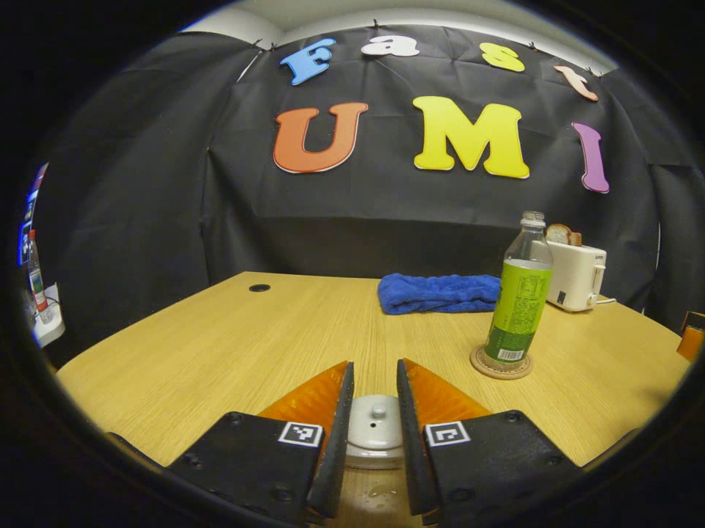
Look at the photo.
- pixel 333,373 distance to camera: 12.6 cm
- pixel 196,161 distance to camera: 61.2 cm
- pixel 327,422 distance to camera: 7.8 cm
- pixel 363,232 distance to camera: 61.2 cm
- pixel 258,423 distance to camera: 6.4 cm
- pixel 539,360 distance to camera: 21.8 cm
